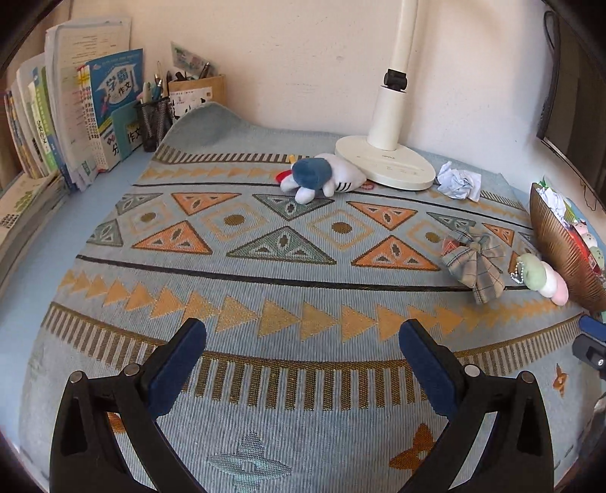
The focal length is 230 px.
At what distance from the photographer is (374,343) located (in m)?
0.138

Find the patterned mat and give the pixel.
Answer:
(265, 265)

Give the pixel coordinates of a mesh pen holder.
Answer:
(153, 117)

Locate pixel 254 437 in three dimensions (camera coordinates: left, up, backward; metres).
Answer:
(0.025, -0.099, -0.095)

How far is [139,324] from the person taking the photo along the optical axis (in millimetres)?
130

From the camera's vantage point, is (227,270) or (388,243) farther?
(388,243)

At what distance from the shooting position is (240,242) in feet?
0.628

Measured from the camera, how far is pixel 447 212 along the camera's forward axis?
0.819 ft

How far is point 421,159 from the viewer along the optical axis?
0.318 m

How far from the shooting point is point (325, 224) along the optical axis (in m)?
0.213

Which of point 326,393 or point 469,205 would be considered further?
point 469,205

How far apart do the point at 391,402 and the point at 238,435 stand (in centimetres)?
9.0

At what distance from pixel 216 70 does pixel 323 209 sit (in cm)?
27.8

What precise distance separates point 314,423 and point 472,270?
164 millimetres

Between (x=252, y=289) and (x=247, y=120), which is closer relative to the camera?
(x=252, y=289)

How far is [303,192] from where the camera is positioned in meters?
0.219

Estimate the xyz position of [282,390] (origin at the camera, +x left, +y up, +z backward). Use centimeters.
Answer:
(1.0, -7.8, -11.5)

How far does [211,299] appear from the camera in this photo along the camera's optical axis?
0.152 meters

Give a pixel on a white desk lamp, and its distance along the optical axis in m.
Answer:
[386, 167], 0.278 m

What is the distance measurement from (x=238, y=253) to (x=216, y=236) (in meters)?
0.030
